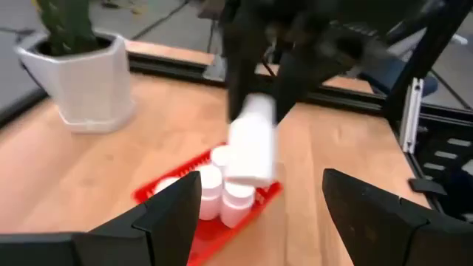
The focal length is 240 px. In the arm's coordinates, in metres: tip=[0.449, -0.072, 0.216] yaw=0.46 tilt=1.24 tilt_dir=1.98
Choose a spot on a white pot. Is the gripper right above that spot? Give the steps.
White pot: pixel (84, 80)
Where the gripper would land: below the image
Offset right in the image ≈ -0.229 m
Offset up in the image ≈ 0.256 m
Image right, in the arm's axes = (cos(yaw), sin(yaw)) = (cos(0.46), sin(0.46)) = (0.896, 0.444)
Image up, in the arm's axes = (-sin(yaw), cos(yaw)) = (-0.444, 0.896)
Move = offset right · image right + offset up · image up = -0.229 · (0.896, 0.444) + 0.256 · (-0.444, 0.896) = (-0.319, 0.128) m
Target = tip + move = (0.449, -0.072) + (-0.319, 0.128) = (0.130, 0.056) m
Length of the move = √((-0.319)² + 0.128²) = 0.344 m
Lined up (within 0.02 m)? 0.344 ≥ 0.02, so no
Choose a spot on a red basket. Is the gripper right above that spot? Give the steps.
Red basket: pixel (208, 229)
Where the gripper would land: below the image
Offset right in the image ≈ -0.022 m
Offset up in the image ≈ 0.091 m
Image right, in the arm's axes = (cos(yaw), sin(yaw)) = (cos(0.46), sin(0.46)) = (0.896, 0.444)
Image up, in the arm's axes = (-sin(yaw), cos(yaw)) = (-0.444, 0.896)
Move = offset right · image right + offset up · image up = -0.022 · (0.896, 0.444) + 0.091 · (-0.444, 0.896) = (-0.060, 0.072) m
Target = tip + move = (0.449, -0.072) + (-0.060, 0.072) = (0.389, 0.000) m
Length of the move = √((-0.060)² + 0.072²) = 0.094 m
Lined up (within 0.02 m)? 0.094 ≥ 0.02, so no
